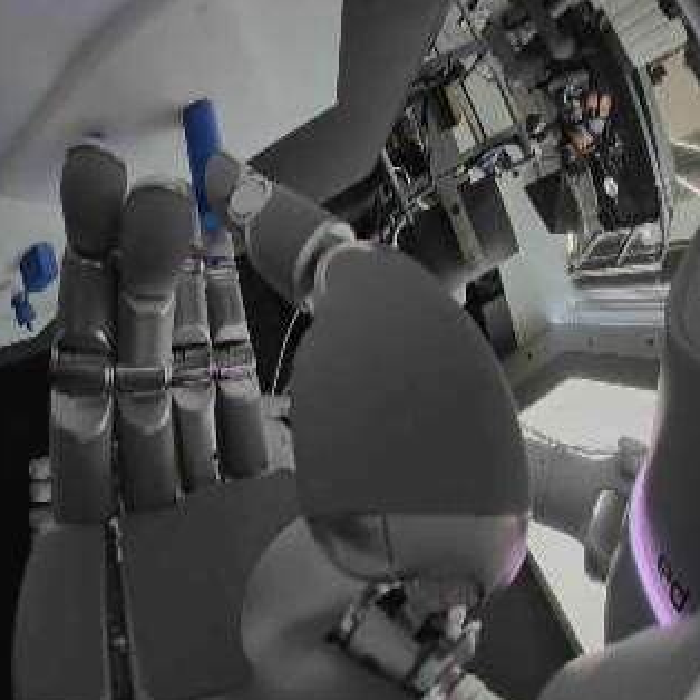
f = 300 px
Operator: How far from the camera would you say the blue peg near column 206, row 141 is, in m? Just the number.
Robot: 0.102
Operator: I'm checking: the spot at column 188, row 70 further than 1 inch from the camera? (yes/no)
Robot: Yes.
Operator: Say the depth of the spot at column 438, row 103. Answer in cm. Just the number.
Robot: 113.3
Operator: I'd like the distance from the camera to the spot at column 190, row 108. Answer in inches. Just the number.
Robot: 3.9
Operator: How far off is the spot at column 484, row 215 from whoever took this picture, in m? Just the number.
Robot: 1.189
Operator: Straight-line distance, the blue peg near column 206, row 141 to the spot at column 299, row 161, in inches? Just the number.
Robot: 8.0
